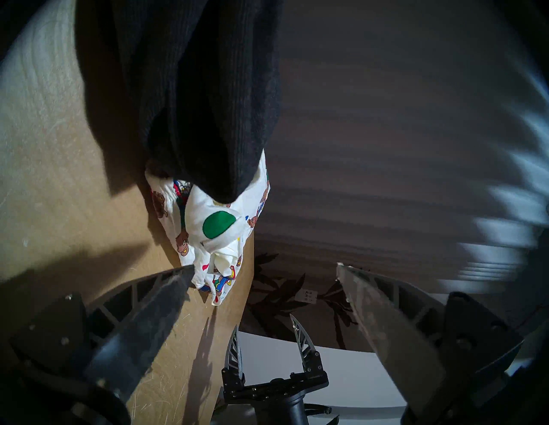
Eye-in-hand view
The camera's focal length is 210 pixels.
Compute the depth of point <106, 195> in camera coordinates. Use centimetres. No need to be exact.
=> ~11 cm.
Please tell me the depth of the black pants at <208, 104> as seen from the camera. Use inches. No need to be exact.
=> ~4 in.
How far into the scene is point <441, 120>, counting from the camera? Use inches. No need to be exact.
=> ~31 in.
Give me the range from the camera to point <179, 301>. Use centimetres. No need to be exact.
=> ~10 cm.
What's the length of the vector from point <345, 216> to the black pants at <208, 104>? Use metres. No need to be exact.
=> ~1.14 m.
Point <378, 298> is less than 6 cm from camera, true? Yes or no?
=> No.
